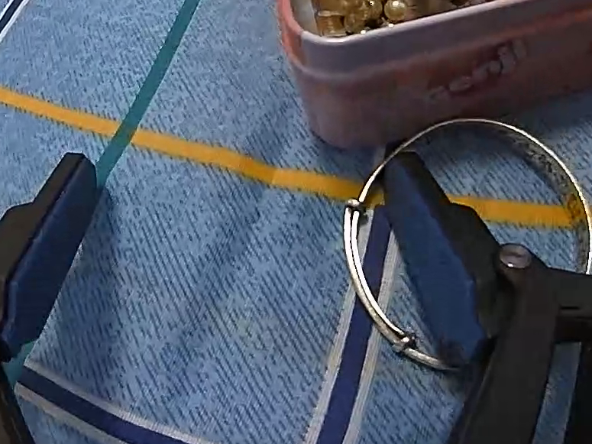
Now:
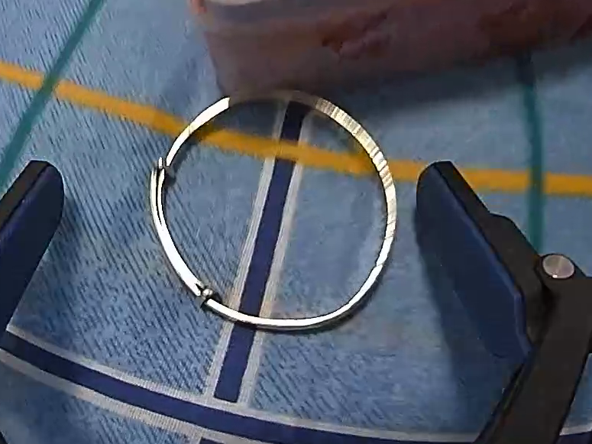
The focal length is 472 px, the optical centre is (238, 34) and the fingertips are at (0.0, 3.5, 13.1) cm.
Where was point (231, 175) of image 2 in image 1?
[329, 225]
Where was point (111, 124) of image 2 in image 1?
[194, 173]
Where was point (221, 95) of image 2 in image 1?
[314, 138]
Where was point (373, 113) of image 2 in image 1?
[478, 151]
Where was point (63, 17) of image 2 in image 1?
[136, 57]
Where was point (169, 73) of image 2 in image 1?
[256, 116]
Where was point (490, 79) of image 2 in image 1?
out of view
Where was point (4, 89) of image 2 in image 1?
[75, 138]
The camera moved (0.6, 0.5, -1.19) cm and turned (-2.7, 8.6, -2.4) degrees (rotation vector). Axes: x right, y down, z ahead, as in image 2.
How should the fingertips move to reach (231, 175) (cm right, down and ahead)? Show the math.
Match in image 1: (329, 225)
Lens distortion: too large to triangulate
Depth: about 12.9 cm
Right of the camera = (x - centre x) * depth / focal length = (231 - 238) * 12.9 / 472 = -0.2 cm
Down from the camera = (y - centre y) * depth / focal length = (175 - 34) * 12.9 / 472 = 3.9 cm
Offset = (right, down, depth) - fingertips = (-0.2, 3.9, 12.9) - (0.0, 3.5, 13.1) = (-0.2, 0.4, -0.2) cm
Would closing now pinch that exact spot? yes
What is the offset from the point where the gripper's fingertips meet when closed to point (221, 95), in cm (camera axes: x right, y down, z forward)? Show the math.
Match in image 1: (314, 138)
Lens distortion: too large to triangulate
Depth: about 14.6 cm
Right of the camera = (x - centre x) * depth / focal length = (221 - 238) * 14.6 / 472 = -0.5 cm
Down from the camera = (y - centre y) * depth / focal length = (95 - 34) * 14.6 / 472 = 1.9 cm
Offset = (right, down, depth) - fingertips = (-0.5, 1.9, 14.6) - (0.0, 3.5, 13.1) = (-0.5, -1.6, 1.5) cm
Would closing now pinch that exact spot? no
